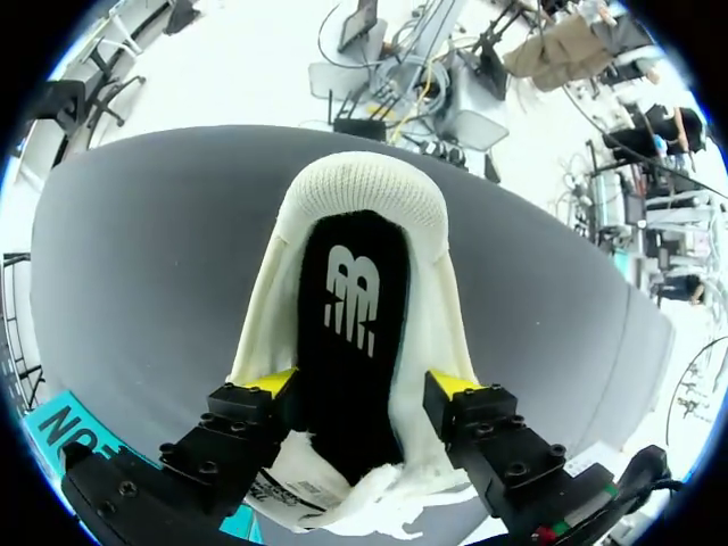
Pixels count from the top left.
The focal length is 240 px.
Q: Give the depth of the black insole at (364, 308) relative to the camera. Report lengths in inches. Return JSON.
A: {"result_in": 4.7}
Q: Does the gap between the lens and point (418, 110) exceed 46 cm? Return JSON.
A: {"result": true}
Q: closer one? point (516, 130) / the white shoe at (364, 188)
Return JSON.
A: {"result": "white shoe at (364, 188)"}
